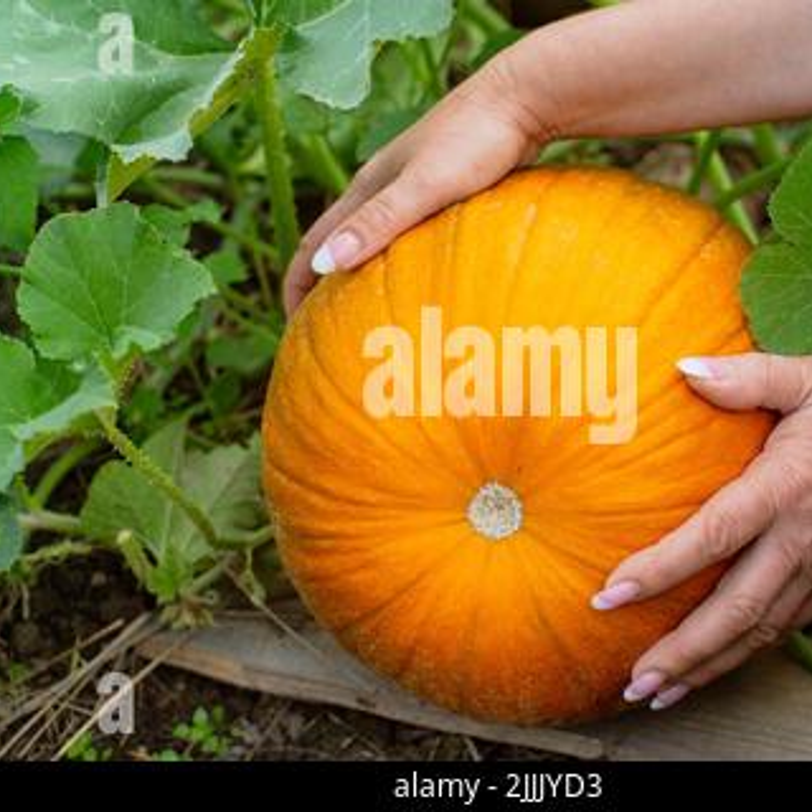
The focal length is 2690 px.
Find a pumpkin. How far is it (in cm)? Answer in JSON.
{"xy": [508, 483], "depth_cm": 118.9}
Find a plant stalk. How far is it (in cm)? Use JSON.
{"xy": [277, 163], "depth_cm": 134.7}
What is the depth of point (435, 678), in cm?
122.8
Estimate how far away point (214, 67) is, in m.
1.258
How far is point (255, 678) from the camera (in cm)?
135.4
